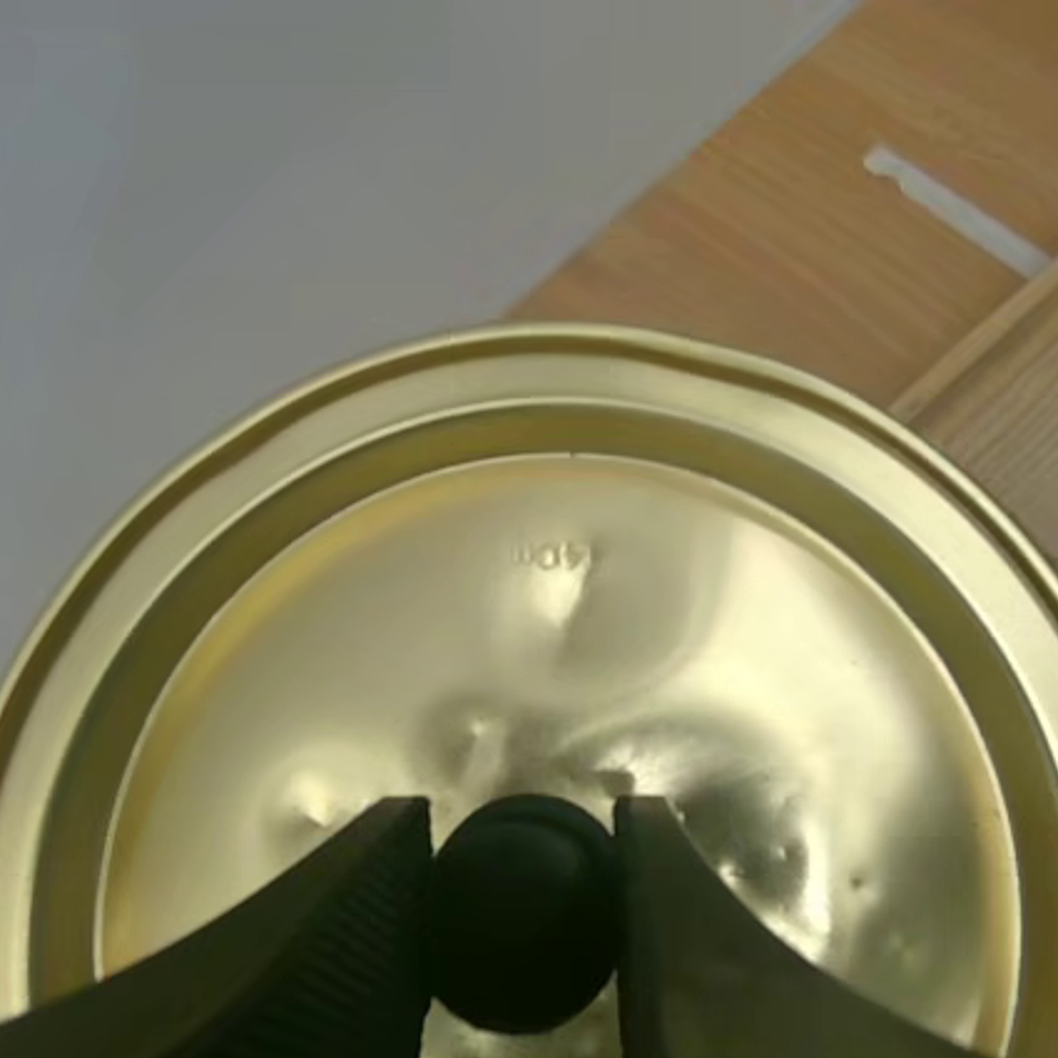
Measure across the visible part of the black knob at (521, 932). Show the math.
Physical size ≈ 2.8 cm
Opposite edges: (521, 795), (521, 1034)
Apparent size = 1034 - 795 = 239 px
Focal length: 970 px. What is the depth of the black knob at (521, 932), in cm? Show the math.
Distance from the camera = focal length * physical size / apparent size = 970 * 2.8 / 239 = 11.4 cm
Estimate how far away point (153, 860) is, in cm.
14.8
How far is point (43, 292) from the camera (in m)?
0.439
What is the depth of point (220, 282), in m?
0.421
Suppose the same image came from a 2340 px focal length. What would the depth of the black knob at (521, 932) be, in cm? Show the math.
Distance from the camera = focal length * physical size / apparent size = 2340 * 2.8 / 239 = 27.4 cm
